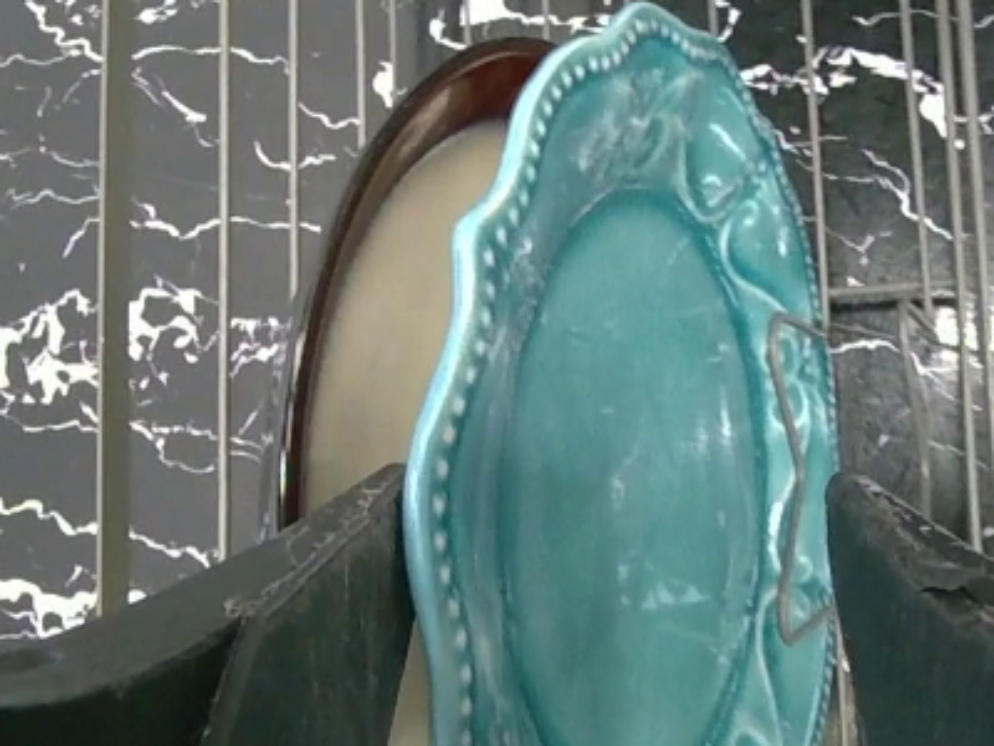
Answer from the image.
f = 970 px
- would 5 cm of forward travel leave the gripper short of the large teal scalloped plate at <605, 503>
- nope
